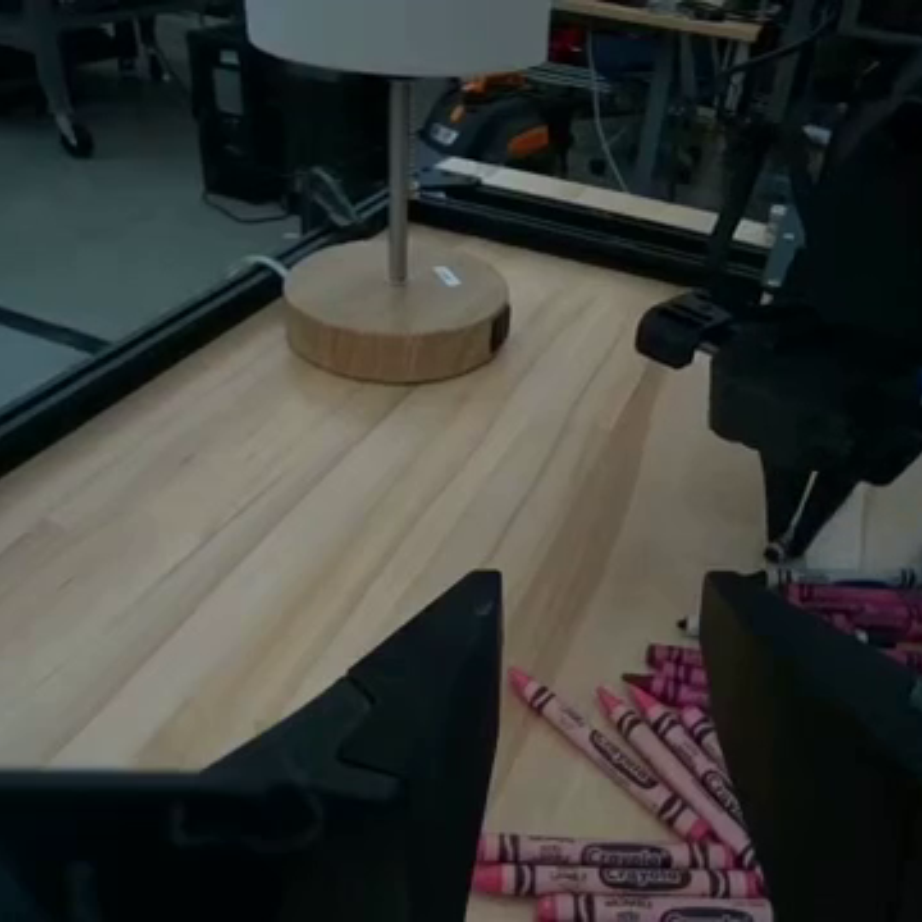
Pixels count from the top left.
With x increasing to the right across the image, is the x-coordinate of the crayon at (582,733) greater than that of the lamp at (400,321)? Yes.
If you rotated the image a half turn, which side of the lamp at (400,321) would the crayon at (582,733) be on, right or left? Left.
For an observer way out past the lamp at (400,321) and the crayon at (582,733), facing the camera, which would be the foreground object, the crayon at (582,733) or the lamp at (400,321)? The lamp.
